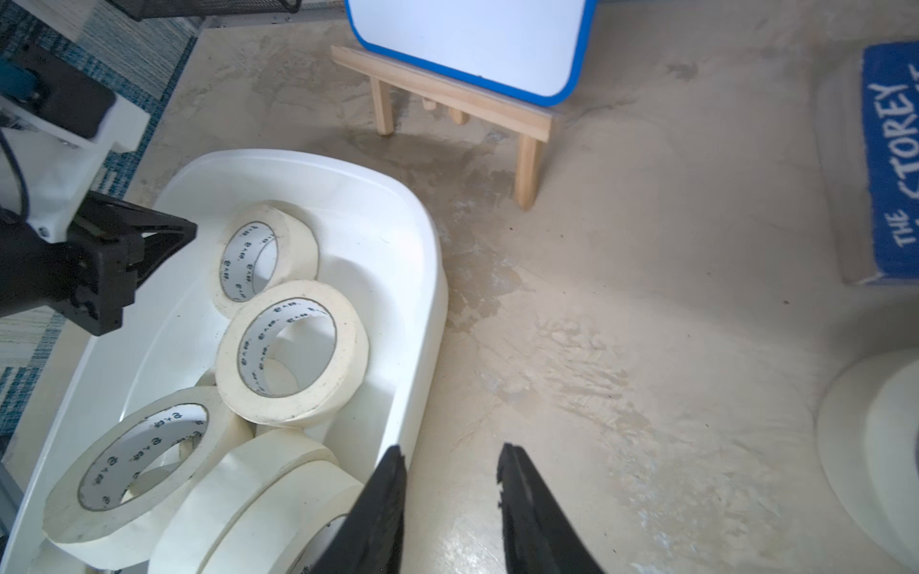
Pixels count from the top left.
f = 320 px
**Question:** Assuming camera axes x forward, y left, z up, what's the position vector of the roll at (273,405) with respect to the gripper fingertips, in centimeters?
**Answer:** 15.4, 14.0, -3.7

